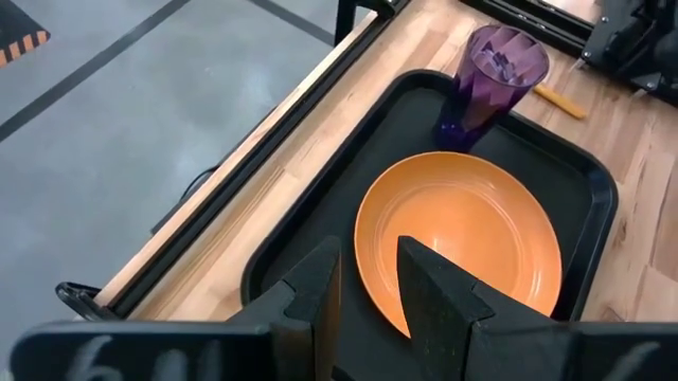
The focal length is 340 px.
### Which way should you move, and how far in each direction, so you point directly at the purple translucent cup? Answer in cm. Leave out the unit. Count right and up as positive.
17.7, 5.6

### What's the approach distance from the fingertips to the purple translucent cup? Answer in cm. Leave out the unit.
32.7

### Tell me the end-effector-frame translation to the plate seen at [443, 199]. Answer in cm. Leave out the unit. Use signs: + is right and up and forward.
12.7, -11.1, 33.8

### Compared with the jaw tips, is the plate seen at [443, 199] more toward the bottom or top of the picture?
top

